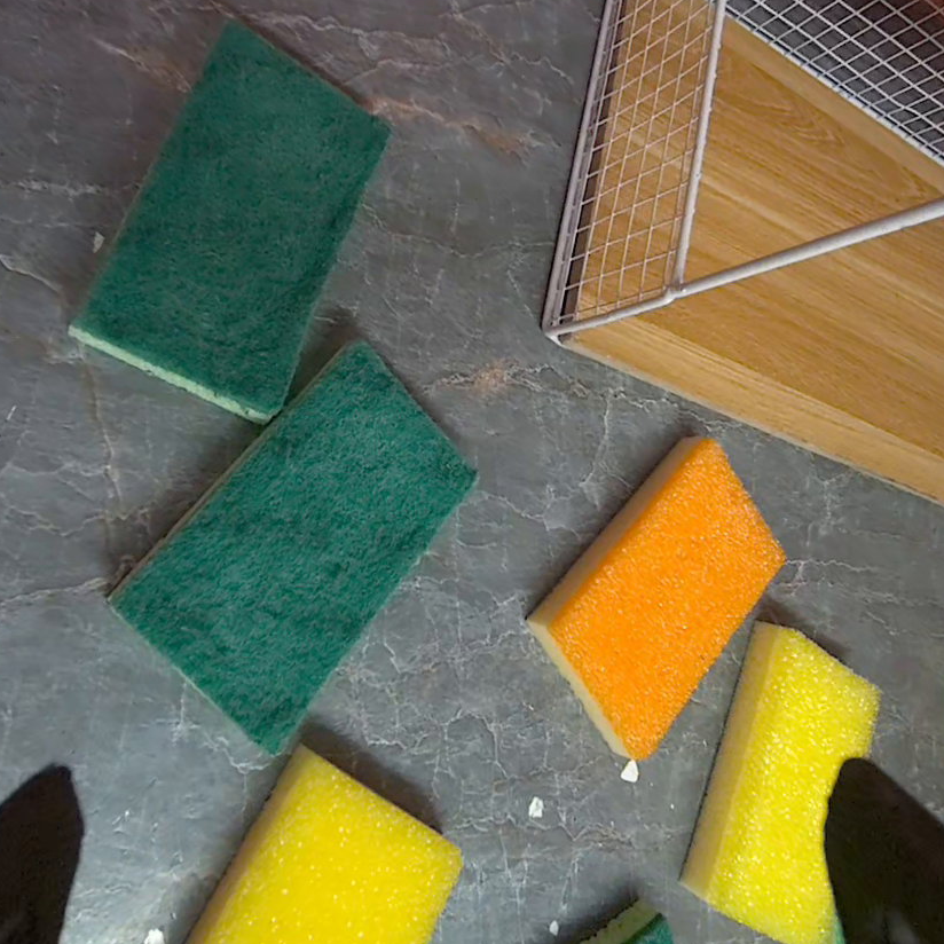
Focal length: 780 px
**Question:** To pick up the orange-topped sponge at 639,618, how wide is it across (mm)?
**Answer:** 75 mm.

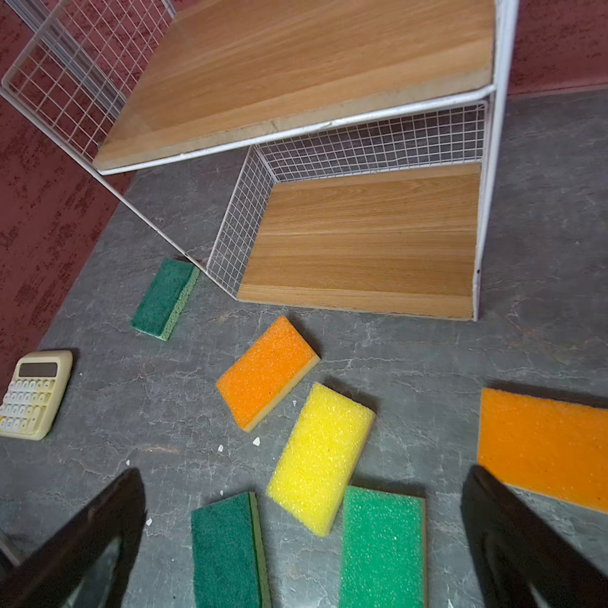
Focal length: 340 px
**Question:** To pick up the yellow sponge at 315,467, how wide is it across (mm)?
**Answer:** 68 mm.

